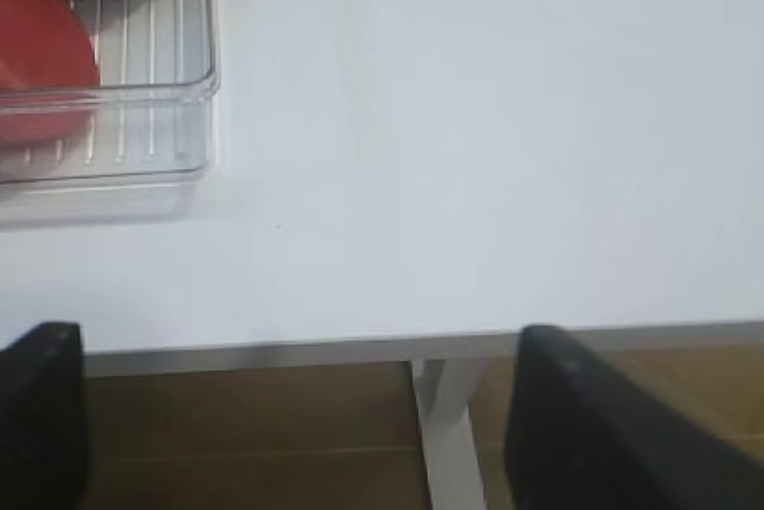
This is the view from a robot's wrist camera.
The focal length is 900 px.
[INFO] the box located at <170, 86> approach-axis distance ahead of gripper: 8 inches
